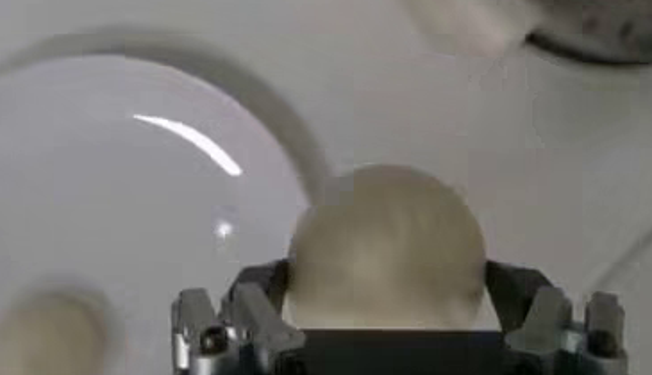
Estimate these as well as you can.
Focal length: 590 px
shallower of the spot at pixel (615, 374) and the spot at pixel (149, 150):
the spot at pixel (615, 374)
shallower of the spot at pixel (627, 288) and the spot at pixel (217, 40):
the spot at pixel (217, 40)
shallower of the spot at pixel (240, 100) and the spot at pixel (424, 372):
the spot at pixel (424, 372)
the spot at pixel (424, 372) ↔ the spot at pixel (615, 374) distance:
4.8 cm
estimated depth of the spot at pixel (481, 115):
49.6 cm
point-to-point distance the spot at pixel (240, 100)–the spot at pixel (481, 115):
20.2 cm
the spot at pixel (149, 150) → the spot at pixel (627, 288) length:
44.2 cm
